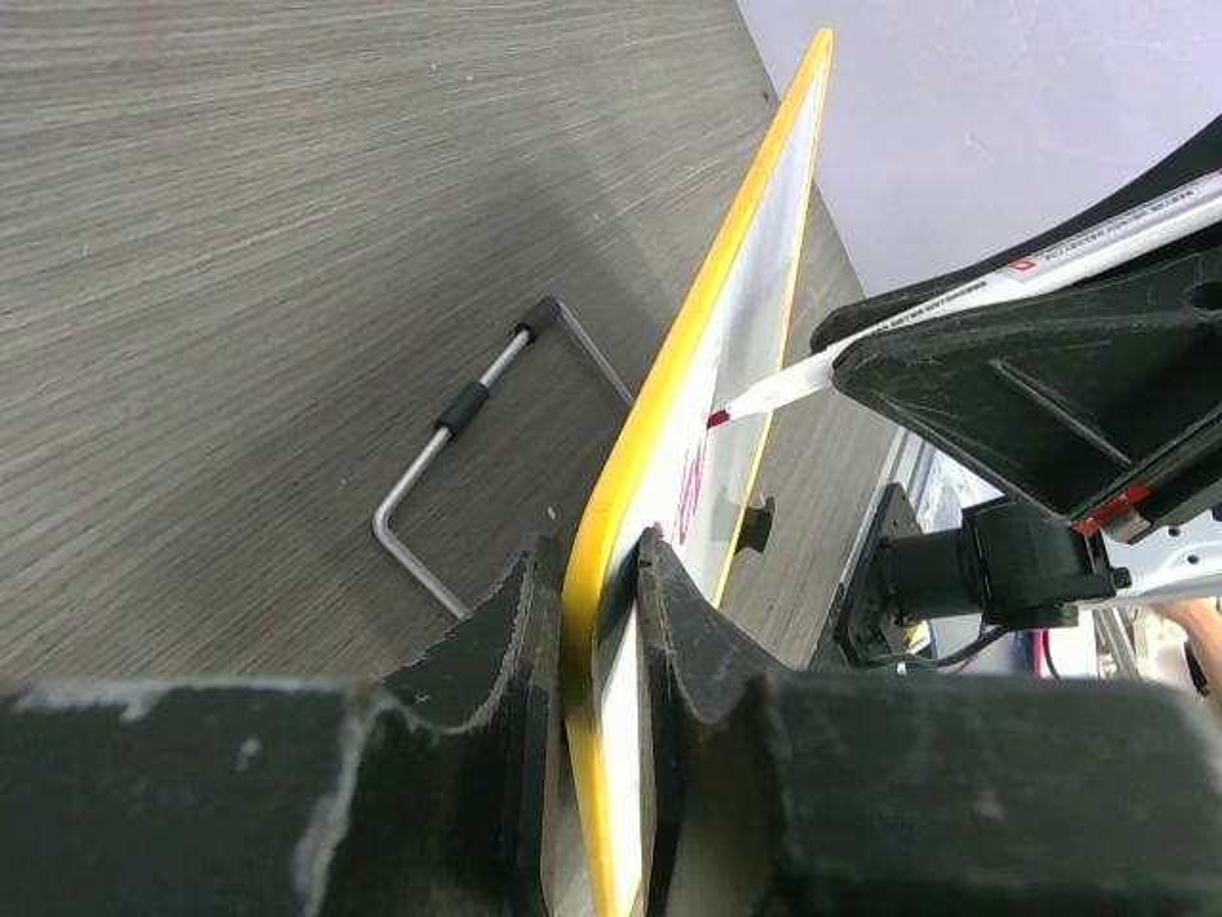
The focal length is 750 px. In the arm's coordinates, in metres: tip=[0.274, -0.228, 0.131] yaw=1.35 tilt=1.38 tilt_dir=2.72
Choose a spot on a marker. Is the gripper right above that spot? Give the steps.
Marker: pixel (1190, 209)
Where the gripper would land: (306, 635)
Error right in the picture ≈ 0.077 m
Error up in the picture ≈ 0.073 m
Picture right, in the arm's axes = (cos(yaw), sin(yaw)) = (cos(1.35), sin(1.35)) = (0.219, 0.976)
Picture up, in the arm's axes = (-sin(yaw), cos(yaw)) = (-0.976, 0.219)
Move = error right · picture right + error up · picture up = 0.077 · (0.219, 0.976) + 0.073 · (-0.976, 0.219) = (-0.054, 0.091) m
New position = tip + move = (0.274, -0.228) + (-0.054, 0.091) = (0.220, -0.137) m
Length of the move = √((-0.054)² + 0.091²) = 0.106 m
Lined up (within 0.02 m)? 0.106 ≥ 0.02, so no
